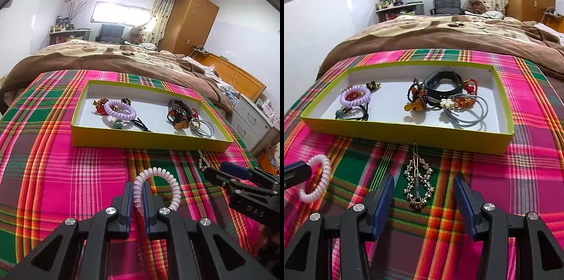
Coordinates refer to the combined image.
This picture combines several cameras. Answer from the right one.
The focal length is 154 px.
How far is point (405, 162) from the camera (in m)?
0.152
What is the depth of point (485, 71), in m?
0.214
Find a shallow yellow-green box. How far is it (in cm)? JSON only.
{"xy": [398, 131], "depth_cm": 14.9}
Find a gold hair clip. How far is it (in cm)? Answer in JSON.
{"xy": [418, 183], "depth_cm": 13.5}
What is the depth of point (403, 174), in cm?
14.4
